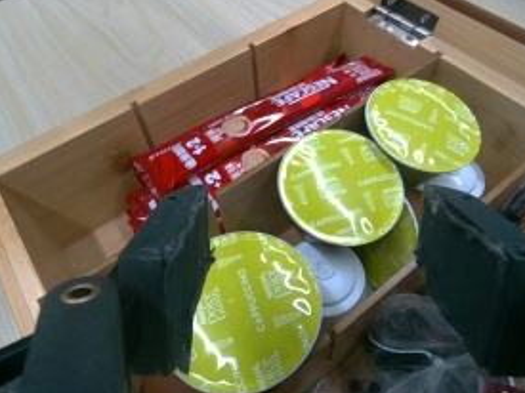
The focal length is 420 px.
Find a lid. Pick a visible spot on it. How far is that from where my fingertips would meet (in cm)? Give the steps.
Where the fingertips would meet: at (310, 210), depth ≈ 11.2 cm
Lid: at (338, 176), depth ≈ 17.1 cm
Ahead = object depth - fingertip depth = 17.1 - 11.2 = 5.9 cm
Right of the fingertips ≈ 1.6 cm
Down from the fingertips ≈ -1.1 cm
Distance = √(ahead² + right² + down²) = √(5.9² + 1.6² + (-1.1)²) = 6.2 cm
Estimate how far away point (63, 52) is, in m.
0.350
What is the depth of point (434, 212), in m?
0.084
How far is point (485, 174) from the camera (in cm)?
22.4
